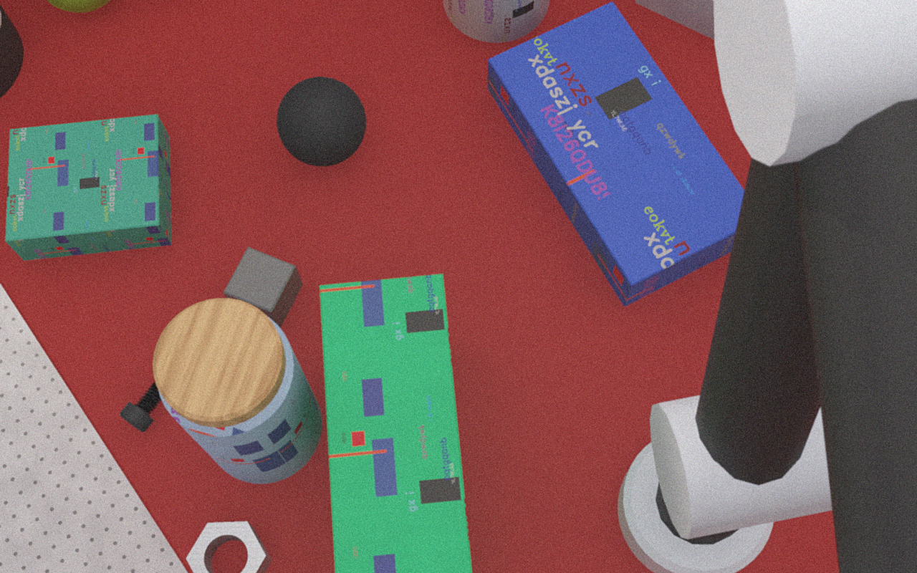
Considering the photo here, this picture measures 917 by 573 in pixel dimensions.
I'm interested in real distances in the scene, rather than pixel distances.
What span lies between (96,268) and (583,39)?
34.4cm

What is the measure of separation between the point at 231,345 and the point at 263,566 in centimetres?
15.5

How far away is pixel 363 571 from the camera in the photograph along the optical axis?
546mm

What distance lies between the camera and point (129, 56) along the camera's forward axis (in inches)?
30.68

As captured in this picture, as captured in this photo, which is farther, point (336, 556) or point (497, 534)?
point (497, 534)

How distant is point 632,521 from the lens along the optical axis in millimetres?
625

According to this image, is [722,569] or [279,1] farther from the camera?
[279,1]

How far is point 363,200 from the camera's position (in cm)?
73.7

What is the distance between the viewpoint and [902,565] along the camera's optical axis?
313 mm

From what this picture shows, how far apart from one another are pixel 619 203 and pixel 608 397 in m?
0.118

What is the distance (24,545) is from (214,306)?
3.458 ft

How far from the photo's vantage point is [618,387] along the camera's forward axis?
0.688 m

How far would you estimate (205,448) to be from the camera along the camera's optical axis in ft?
1.979

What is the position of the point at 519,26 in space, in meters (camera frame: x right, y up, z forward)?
(0.041, 0.173, 0.760)

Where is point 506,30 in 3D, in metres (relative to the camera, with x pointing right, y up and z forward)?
(0.032, 0.170, 0.759)

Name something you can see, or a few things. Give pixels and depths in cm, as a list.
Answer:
- ball (321, 121): 69.8 cm
- cube (265, 284): 68.1 cm

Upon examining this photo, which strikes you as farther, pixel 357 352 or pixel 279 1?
pixel 279 1

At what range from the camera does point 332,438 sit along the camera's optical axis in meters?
0.570
